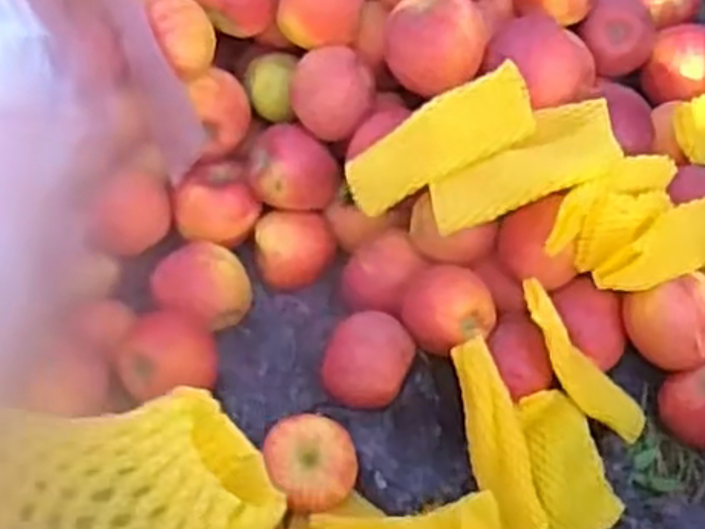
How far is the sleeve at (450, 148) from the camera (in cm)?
85.1
